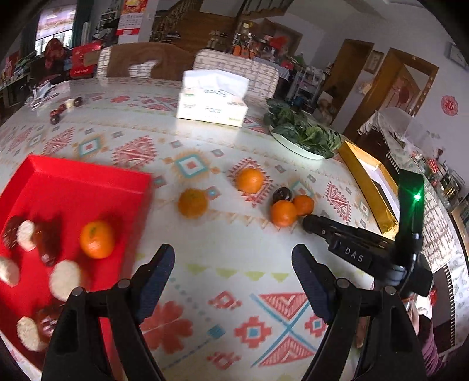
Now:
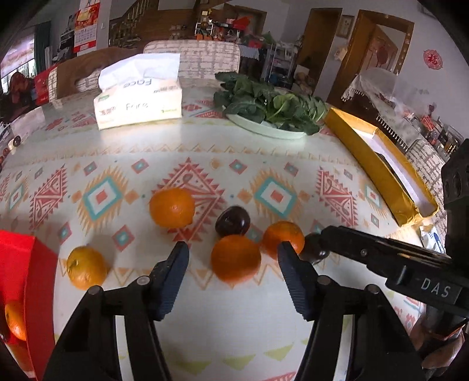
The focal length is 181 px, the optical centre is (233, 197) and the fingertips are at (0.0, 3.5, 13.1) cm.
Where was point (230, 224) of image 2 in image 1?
[281, 196]
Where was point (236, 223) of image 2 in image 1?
[285, 196]
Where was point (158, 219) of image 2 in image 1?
[240, 185]
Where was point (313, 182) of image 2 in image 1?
[324, 189]
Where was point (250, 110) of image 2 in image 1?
[290, 134]
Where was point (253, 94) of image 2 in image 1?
[293, 122]
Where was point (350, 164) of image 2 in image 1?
[351, 185]
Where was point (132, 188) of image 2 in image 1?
[215, 165]
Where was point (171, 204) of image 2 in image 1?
[251, 178]
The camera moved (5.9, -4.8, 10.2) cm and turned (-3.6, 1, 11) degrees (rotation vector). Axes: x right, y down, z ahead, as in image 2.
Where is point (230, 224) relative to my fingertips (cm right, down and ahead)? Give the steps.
Same point in image 1: (281, 196)
Lens distortion: small
Corrected for the turn = (281, 196) rotated by (3.6, -1, -11) degrees = (276, 176)
Shift in y = 176 - 224 = -48 px
Pixels from centre = 176 - 197 = -21 px
Depth = (focal length · move down - pixels from centre · move ahead) / shift = (181 · (-4.8) - (-21) · 10.2) / (-48) = (-868.8 - (-214.2)) / (-48) = -654.6 / (-48) = 13.6 cm
Right of the camera = (x - centre x) · depth / focal length = (230 - 233) · 13.6 / 181 = -0.2 cm
Down from the camera = (y - centre y) · depth / focal length = (224 - 197) · 13.6 / 181 = 2.0 cm
From the fingertips = (right, down, depth) - fingertips = (-0.2, 2.0, 13.6) - (0.0, 3.5, 13.1) = (-0.2, -1.5, 0.5) cm
Between the fingers? maybe
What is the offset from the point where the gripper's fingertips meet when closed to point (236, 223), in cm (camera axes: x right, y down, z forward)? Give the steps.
Same point in image 1: (285, 196)
Lens distortion: small
Corrected for the turn = (285, 196) rotated by (3.6, -1, -11) degrees = (280, 175)
Shift in y = 175 - 223 = -48 px
Pixels from centre = 175 - 197 = -22 px
Depth = (focal length · move down - pixels from centre · move ahead) / shift = (181 · (-4.8) - (-22) · 10.2) / (-48) = (-868.8 - (-224.4)) / (-48) = -644.4 / (-48) = 13.4 cm
Right of the camera = (x - centre x) · depth / focal length = (236 - 233) · 13.4 / 181 = 0.2 cm
Down from the camera = (y - centre y) · depth / focal length = (223 - 197) · 13.4 / 181 = 1.9 cm
From the fingertips = (right, down, depth) - fingertips = (0.2, 1.9, 13.4) - (0.0, 3.5, 13.1) = (0.2, -1.6, 0.3) cm
Between the fingers? maybe
